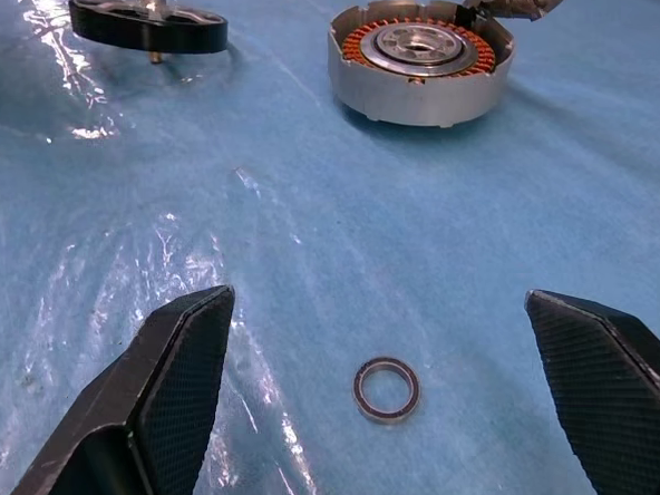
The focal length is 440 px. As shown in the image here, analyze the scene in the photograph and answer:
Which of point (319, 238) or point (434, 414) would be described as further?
point (319, 238)

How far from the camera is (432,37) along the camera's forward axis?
8.84 inches

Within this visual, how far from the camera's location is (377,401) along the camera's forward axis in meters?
0.13

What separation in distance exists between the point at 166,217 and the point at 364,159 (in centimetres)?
9.0

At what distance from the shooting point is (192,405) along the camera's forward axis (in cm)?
7.5

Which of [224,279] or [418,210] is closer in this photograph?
[224,279]

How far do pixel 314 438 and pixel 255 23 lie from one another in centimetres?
27.5

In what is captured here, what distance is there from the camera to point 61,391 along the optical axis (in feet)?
0.43

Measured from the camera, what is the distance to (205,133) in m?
0.22

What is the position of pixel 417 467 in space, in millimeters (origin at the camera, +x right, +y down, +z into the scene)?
(24, 61, 119)

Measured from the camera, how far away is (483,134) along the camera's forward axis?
0.710 ft

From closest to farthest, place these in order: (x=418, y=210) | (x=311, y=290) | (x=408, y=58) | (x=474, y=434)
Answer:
(x=474, y=434)
(x=311, y=290)
(x=418, y=210)
(x=408, y=58)

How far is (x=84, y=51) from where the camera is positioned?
0.27 m

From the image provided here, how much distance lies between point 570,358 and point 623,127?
0.19 metres

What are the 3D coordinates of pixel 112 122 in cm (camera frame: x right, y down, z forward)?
(-11.1, -6.4, 22.4)

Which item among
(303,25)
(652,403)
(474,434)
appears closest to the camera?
(652,403)

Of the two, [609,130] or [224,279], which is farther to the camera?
[609,130]

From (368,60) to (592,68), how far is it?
0.493ft

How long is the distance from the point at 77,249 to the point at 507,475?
16.6 cm

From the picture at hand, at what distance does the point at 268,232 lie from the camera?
0.17m

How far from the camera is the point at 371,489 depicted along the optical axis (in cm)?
11.5

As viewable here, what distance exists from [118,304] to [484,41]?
218 mm

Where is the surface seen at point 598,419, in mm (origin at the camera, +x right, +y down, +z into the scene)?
(47, 30, 76)
